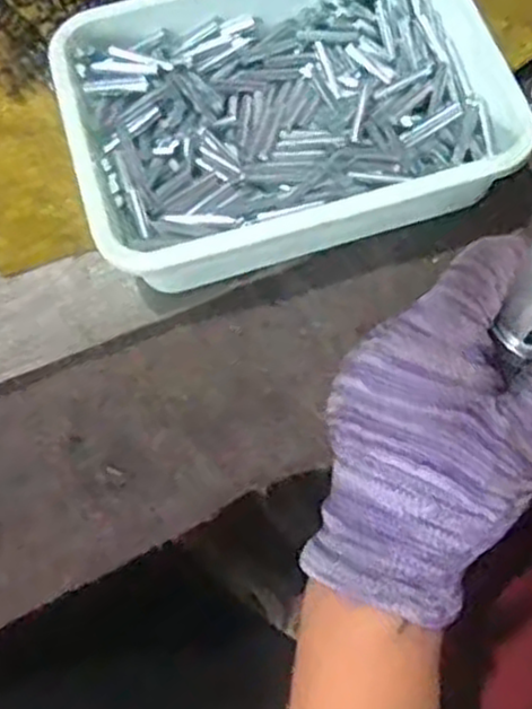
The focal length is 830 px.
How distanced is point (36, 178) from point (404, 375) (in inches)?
7.59

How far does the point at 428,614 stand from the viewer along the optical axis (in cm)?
26.3

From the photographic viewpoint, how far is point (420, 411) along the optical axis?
0.253m

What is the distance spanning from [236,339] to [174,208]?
58 millimetres

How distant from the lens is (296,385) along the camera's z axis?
32.6 cm

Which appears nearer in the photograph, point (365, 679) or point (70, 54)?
point (365, 679)

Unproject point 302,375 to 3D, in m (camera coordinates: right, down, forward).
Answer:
(0.014, 0.008, 0.327)

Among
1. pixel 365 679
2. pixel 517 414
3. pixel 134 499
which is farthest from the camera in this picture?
pixel 134 499

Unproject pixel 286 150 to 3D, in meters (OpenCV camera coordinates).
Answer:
(0.009, -0.088, 0.352)

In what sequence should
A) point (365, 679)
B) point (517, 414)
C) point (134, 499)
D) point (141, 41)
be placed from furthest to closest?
point (141, 41)
point (134, 499)
point (365, 679)
point (517, 414)

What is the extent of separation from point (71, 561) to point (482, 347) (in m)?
0.170

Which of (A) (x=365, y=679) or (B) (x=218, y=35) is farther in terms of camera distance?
(B) (x=218, y=35)

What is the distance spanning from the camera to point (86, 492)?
0.316m

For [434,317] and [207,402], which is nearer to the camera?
[434,317]

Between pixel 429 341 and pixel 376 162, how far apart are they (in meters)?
0.117

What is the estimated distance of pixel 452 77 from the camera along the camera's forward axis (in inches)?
13.49

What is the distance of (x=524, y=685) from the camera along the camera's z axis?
45.9 centimetres

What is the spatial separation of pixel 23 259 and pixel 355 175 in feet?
0.459

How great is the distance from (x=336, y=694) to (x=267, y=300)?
5.86 inches

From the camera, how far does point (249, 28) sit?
0.357 metres

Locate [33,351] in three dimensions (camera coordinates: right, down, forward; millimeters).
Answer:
(-91, -2, 334)

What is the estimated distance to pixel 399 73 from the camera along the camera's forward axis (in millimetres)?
355

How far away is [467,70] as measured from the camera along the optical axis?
0.339 meters
